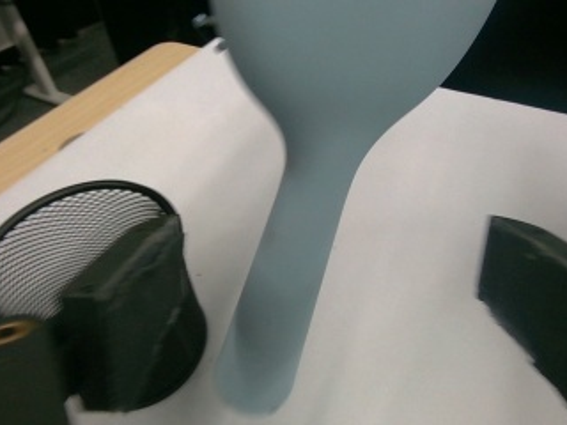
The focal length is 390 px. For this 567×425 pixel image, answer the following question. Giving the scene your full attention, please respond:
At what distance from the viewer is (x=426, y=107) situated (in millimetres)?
424

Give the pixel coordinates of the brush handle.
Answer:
(289, 293)

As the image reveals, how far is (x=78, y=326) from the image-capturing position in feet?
0.20

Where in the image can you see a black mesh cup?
[69, 241]

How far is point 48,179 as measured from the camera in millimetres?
352

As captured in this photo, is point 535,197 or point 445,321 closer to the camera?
point 445,321

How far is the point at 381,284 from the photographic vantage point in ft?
0.91

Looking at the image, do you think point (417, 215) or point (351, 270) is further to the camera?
point (417, 215)

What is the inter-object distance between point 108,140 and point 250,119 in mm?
144

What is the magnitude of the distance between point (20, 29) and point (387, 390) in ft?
5.98

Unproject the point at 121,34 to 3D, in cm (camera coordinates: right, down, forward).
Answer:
(-59.8, -65.9, 143.7)

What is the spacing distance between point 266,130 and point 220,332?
220 mm

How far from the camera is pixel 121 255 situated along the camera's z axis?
0.245 ft

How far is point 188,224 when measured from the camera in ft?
1.04

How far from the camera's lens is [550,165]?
0.36 m

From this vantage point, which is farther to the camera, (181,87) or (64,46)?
(64,46)

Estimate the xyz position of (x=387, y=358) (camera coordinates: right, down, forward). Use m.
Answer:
(0.066, 0.093, 0.241)

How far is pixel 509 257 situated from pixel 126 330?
80mm

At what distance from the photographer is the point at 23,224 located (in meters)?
0.19
